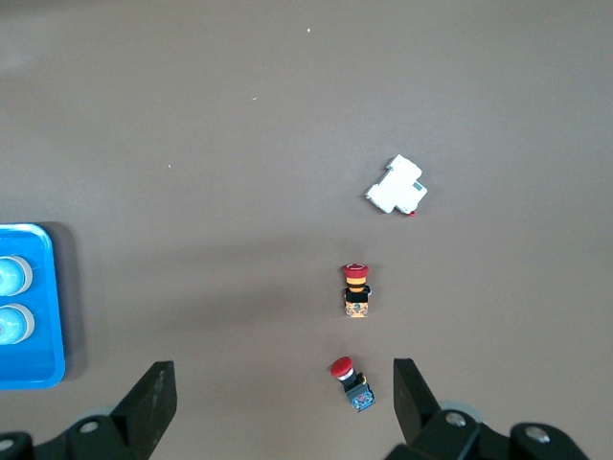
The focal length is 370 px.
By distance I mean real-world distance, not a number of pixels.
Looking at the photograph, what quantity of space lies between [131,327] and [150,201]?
20.8 centimetres

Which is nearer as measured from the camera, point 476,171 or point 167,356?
point 476,171

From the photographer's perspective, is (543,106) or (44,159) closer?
(543,106)

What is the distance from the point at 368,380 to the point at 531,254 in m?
0.321

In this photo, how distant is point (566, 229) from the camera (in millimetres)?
560

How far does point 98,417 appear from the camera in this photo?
11.0 centimetres

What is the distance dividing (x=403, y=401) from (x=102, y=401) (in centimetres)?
65.2

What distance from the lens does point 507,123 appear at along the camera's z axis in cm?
54.9

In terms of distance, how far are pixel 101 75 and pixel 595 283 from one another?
32.50 inches

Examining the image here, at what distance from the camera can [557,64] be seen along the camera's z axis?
1.765 ft

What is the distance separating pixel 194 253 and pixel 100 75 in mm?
310

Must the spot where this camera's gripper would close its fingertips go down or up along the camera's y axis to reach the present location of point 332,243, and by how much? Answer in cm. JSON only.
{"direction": "up", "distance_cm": 4.1}

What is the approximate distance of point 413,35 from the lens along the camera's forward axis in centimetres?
54.2

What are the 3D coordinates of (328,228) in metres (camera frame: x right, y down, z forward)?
(0.030, -0.005, 0.574)

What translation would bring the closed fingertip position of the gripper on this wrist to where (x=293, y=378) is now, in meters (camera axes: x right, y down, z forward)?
(-0.014, 0.177, 0.435)

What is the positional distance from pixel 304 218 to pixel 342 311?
0.160 meters

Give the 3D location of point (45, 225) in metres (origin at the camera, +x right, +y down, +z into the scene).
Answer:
(-0.423, -0.009, 0.591)

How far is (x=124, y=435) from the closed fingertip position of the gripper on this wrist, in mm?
70

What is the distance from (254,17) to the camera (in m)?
0.549

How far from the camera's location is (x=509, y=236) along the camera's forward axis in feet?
1.850

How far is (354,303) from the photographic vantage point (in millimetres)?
556

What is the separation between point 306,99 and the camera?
1.827 feet

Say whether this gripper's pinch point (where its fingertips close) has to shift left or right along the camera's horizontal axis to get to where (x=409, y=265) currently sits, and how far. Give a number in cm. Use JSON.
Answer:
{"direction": "right", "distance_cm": 16.7}

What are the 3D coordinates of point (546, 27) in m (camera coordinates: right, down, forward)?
(0.346, -0.297, 0.534)
